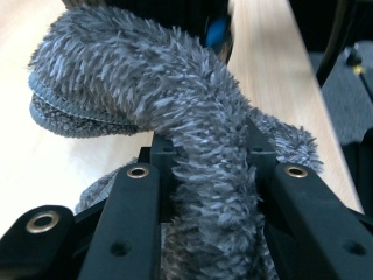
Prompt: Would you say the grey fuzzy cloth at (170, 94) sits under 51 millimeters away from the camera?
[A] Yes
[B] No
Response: [B] No

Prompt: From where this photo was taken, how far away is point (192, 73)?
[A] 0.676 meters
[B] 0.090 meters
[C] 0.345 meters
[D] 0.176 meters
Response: [B] 0.090 meters

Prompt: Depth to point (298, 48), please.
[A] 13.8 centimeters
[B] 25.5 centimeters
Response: [B] 25.5 centimeters

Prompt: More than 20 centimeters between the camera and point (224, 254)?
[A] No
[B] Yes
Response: [A] No

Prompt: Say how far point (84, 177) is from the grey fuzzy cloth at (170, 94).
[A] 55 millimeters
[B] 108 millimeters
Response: [B] 108 millimeters

